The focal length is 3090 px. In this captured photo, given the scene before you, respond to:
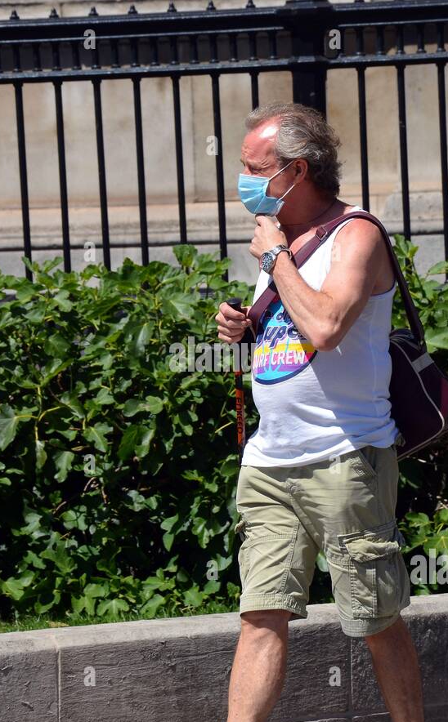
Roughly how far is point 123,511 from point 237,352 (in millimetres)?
720

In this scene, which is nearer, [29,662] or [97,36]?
[29,662]

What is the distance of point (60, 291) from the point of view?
465 inches

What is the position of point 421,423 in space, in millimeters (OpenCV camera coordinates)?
(594, 188, 9297)

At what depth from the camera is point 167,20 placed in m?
13.0

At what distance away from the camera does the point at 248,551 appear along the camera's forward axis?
9.27 metres

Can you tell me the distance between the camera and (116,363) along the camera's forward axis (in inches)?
449

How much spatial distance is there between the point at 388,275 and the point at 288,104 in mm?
671

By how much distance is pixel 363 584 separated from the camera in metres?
8.96

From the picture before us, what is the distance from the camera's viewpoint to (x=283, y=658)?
907 centimetres

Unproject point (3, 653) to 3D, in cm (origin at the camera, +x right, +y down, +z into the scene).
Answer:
(-67, 89, 943)

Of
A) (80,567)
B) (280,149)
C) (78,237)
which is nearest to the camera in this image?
(280,149)

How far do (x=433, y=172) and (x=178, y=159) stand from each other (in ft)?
23.8

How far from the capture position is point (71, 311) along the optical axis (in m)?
11.7

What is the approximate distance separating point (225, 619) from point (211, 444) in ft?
4.44

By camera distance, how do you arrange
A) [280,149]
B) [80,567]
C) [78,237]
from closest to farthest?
[280,149]
[80,567]
[78,237]

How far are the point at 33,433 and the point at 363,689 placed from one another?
1.63 metres

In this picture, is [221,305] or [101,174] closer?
[221,305]

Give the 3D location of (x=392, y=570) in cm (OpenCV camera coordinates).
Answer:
(49, 61, 905)

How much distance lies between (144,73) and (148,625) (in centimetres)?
365

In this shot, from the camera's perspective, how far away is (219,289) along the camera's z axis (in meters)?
12.0

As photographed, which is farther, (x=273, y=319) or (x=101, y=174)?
(x=101, y=174)

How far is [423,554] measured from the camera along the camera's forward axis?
11393mm
